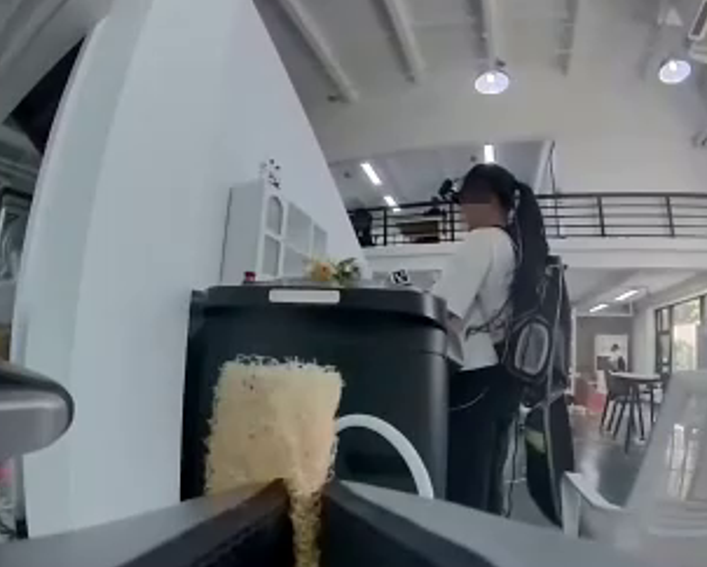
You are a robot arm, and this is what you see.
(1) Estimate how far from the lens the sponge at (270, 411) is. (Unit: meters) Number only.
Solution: 0.109
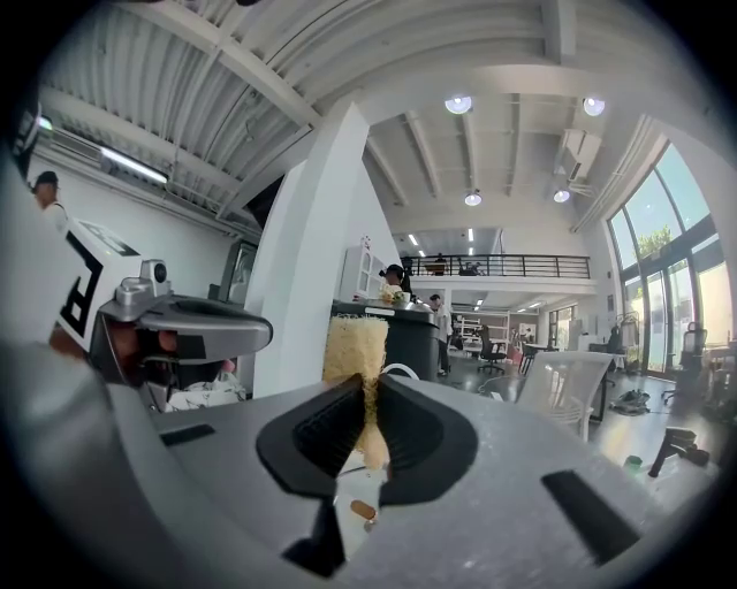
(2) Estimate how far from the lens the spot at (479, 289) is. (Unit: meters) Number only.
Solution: 5.534
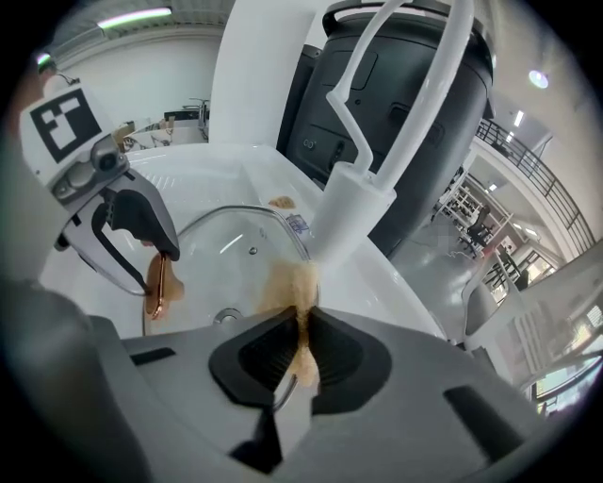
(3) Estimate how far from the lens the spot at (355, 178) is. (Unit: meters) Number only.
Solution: 0.091
